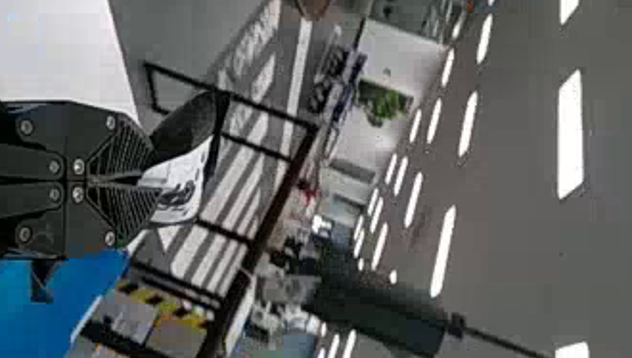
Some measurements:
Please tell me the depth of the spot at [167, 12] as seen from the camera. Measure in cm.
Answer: 208.0 cm
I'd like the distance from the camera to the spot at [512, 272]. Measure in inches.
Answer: 139.0 in
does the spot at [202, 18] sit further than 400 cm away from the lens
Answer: no
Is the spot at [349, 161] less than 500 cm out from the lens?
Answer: no
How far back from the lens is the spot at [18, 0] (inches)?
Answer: 15.7 in
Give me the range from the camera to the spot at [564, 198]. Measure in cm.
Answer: 320.7 cm
